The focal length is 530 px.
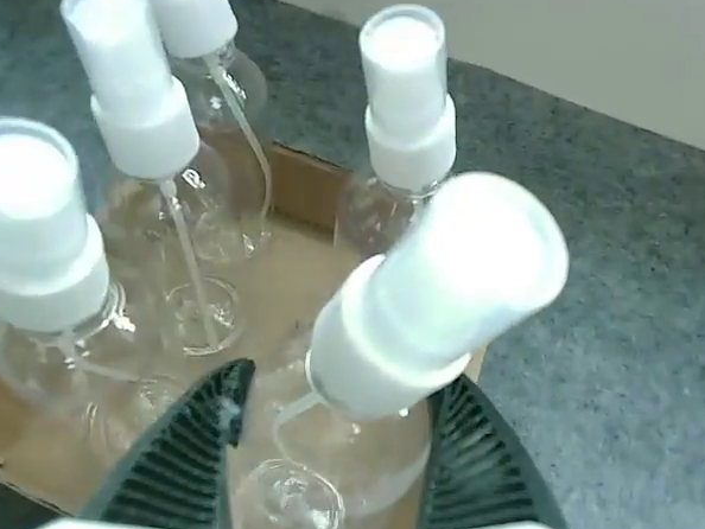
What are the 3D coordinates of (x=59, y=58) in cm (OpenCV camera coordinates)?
(-16.6, -11.7, 30.7)

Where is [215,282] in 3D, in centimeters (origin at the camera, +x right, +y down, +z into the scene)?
(-6.1, 0.8, 23.7)

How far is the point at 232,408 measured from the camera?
0.329 ft

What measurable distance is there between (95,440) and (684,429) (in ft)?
0.774

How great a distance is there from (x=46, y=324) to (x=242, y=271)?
13.6 cm

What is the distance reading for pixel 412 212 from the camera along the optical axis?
0.154 meters

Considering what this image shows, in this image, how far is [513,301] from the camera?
0.198 feet

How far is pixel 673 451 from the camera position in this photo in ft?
0.719

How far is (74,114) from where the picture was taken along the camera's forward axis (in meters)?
0.285

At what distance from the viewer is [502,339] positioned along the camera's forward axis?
0.786 feet

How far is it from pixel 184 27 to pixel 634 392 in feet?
0.734

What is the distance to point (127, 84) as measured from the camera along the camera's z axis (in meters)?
0.118

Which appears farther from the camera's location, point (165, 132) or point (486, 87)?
point (486, 87)

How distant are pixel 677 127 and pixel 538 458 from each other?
22.6 centimetres

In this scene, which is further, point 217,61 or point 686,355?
point 686,355

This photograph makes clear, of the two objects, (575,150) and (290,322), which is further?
(575,150)

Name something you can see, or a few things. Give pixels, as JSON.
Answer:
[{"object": "corner bottle", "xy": [354, 460]}]

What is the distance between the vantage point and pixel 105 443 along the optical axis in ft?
0.647
